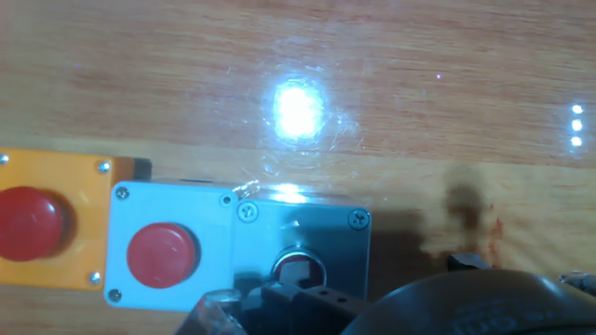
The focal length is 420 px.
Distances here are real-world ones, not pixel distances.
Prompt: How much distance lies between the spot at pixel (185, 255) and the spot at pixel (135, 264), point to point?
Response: About 26 millimetres

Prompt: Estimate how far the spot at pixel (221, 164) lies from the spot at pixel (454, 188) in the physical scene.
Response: About 174 millimetres

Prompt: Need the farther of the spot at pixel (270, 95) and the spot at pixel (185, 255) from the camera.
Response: The spot at pixel (270, 95)

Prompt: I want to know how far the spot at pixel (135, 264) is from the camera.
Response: About 221 millimetres

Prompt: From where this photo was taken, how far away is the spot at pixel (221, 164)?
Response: About 310 millimetres

